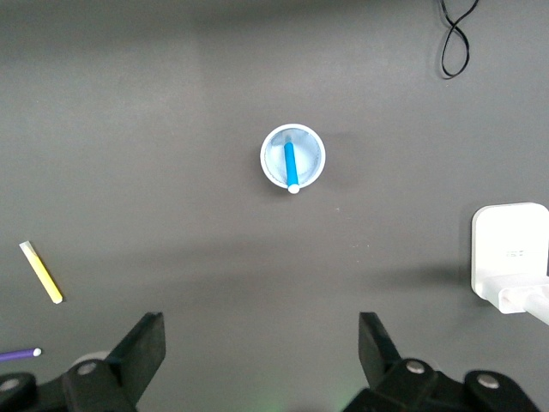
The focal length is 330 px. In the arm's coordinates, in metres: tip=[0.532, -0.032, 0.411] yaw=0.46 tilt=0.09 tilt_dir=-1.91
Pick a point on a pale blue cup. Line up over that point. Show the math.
Pale blue cup: at (309, 158)
Where the gripper would land: (284, 198)
Error right in the picture ≈ 0.042 m
Error up in the picture ≈ 0.069 m
Picture right, in the arm's axes = (cos(yaw), sin(yaw)) = (cos(0.46), sin(0.46)) = (0.896, 0.444)
Picture up, in the arm's axes = (-sin(yaw), cos(yaw)) = (-0.444, 0.896)
Move = error right * picture right + error up * picture up = 0.042 * (0.896, 0.444) + 0.069 * (-0.444, 0.896) = (0.007, 0.080) m
Target = tip + move = (0.532, -0.032) + (0.007, 0.080) = (0.539, 0.048) m
Length of the move = sqrt(0.007^2 + 0.080^2) = 0.080 m
Lined up to begin with (within 0.02 m)? 0.080 >= 0.02, so no
